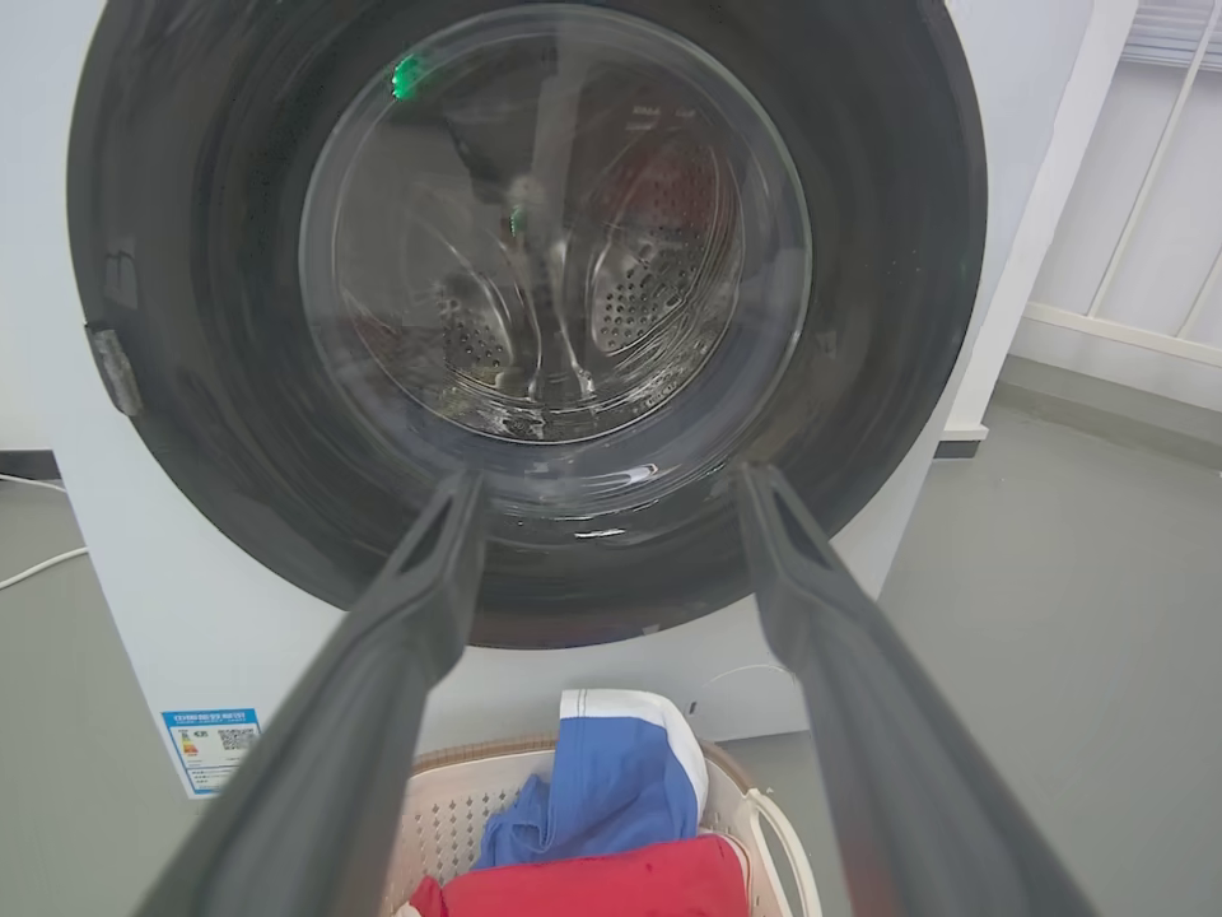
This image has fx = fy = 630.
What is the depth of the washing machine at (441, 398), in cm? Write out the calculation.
Physical size: about 54.7 cm
Opposite edges: (40, 398), (947, 398)
Size in the image = 947 - 40 = 907 px
Distance from the camera = focal length * physical size / size in the image = 630 * 54.7 / 907 = 38.0 cm
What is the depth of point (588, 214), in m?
0.397
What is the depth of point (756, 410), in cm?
44.4
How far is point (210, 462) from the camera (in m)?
0.350
